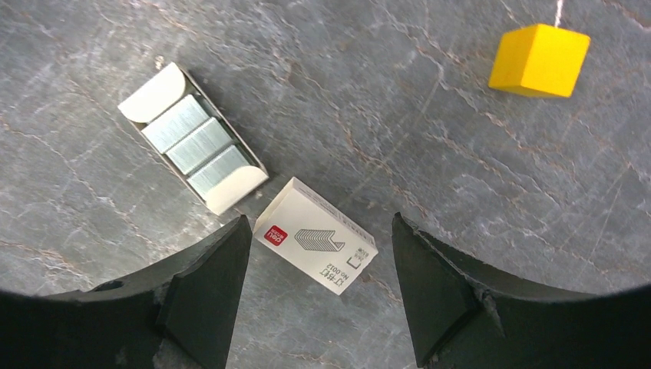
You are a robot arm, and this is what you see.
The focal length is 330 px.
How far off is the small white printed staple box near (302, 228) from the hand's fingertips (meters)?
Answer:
Around 0.009 m, I'd say.
